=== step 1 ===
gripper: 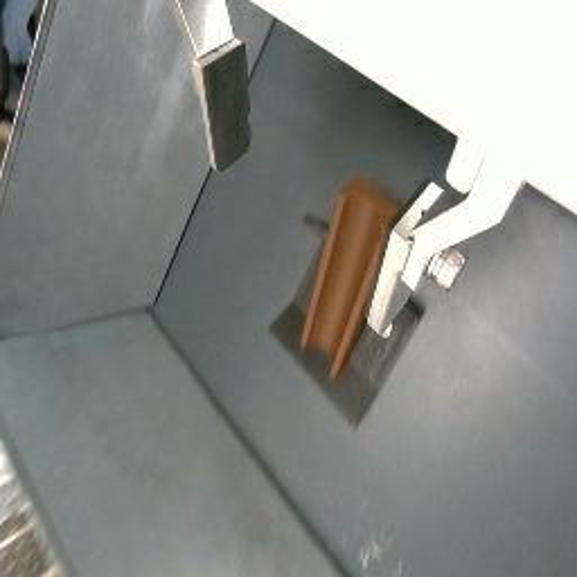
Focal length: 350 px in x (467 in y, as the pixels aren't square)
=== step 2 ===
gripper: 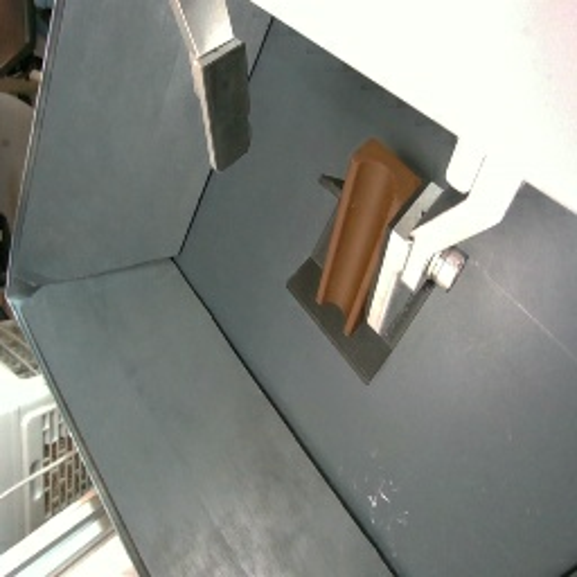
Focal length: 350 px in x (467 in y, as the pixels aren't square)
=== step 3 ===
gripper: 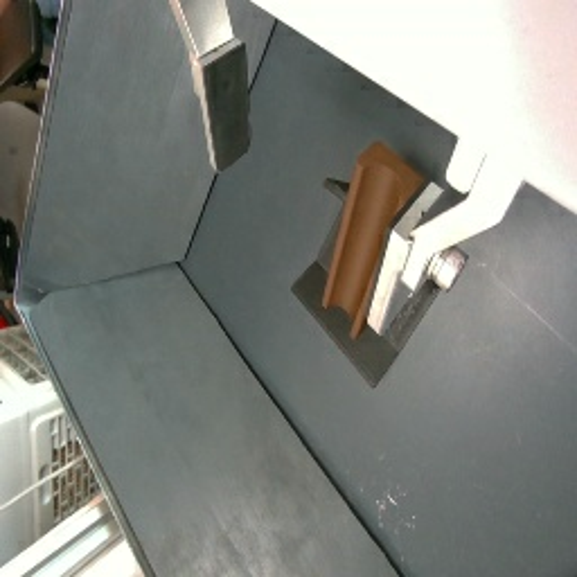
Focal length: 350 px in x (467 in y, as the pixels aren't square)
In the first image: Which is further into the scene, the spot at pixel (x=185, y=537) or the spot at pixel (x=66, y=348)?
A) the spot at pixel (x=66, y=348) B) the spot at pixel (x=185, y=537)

A

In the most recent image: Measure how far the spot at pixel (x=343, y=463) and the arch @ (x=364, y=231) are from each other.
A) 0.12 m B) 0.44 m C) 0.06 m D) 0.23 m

D

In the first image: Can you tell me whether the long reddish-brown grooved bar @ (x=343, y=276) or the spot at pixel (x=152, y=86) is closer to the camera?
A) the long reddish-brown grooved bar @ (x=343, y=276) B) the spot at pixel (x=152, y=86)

A

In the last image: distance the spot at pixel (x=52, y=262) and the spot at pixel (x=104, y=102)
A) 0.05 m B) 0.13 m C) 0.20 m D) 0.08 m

C

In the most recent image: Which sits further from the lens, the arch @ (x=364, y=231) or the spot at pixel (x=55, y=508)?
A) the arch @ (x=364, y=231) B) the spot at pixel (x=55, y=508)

B

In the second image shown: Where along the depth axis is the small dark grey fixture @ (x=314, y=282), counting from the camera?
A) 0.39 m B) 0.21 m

A

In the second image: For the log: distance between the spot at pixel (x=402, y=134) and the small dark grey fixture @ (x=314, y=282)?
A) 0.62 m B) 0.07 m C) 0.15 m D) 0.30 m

C

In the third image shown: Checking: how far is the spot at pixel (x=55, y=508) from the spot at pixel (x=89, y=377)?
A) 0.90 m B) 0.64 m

B

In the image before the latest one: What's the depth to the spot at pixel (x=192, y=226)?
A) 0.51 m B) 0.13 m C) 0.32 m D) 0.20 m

A

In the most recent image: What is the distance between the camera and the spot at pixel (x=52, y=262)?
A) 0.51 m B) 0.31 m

A

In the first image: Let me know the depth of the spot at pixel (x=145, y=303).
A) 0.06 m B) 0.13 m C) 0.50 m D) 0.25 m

C

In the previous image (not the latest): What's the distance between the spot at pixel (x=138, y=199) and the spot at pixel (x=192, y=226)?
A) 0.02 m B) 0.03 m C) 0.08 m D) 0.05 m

C

